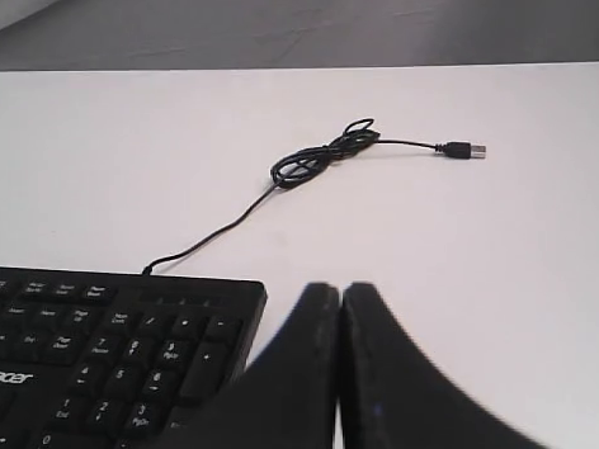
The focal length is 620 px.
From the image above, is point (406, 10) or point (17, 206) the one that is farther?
point (406, 10)

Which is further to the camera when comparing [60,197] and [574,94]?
[574,94]

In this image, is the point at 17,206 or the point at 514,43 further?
the point at 514,43

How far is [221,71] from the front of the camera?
69.5cm

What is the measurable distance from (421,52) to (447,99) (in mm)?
575

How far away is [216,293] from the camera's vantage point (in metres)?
0.369

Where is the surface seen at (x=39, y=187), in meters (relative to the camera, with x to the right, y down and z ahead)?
(-0.210, -0.031, 0.521)

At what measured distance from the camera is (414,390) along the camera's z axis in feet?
0.255

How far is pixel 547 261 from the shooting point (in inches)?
15.59

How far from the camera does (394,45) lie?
1.132m

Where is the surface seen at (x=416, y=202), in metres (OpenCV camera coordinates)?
(0.087, -0.016, 0.460)

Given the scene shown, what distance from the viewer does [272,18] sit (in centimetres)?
113.7

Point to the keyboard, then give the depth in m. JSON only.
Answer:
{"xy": [67, 350], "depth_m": 0.341}

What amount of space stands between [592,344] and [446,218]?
0.442 feet

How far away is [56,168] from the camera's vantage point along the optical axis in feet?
1.784

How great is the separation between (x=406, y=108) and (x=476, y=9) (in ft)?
1.914

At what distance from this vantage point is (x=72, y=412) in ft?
1.014

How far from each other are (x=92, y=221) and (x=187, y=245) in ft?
0.277
